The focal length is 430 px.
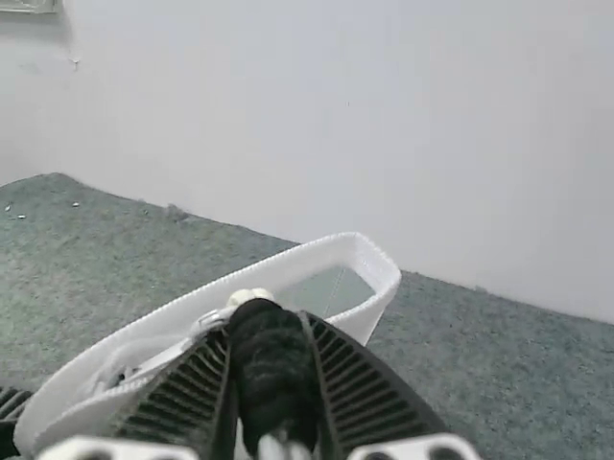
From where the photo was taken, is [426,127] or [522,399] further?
[426,127]

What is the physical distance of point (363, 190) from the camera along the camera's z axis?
502 millimetres

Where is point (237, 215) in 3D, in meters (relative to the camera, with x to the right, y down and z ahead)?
(-0.107, -0.021, 0.585)

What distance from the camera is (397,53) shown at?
16.55 inches

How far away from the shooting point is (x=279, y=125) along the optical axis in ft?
1.64

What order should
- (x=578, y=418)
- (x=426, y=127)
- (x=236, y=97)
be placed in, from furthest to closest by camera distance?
(x=236, y=97), (x=426, y=127), (x=578, y=418)

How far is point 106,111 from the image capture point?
22.64 inches

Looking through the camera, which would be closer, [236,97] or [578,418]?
[578,418]

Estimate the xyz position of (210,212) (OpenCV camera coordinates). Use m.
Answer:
(-0.146, -0.025, 0.597)

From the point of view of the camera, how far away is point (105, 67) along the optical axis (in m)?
0.54

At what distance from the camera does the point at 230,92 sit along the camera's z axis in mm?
501

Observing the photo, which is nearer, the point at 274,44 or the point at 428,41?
the point at 428,41

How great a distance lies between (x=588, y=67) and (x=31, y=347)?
568 millimetres

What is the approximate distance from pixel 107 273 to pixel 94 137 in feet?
0.68

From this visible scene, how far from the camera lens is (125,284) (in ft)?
1.65

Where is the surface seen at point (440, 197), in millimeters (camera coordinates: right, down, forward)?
(136, -36, 475)

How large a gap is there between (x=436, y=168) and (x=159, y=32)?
34.9cm

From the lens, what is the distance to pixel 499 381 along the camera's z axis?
0.40 metres

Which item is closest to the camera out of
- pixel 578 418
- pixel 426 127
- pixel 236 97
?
pixel 578 418

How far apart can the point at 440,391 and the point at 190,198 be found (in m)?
0.40

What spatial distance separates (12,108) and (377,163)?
1.781 feet

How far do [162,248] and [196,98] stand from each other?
0.648ft

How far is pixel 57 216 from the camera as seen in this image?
0.63 m
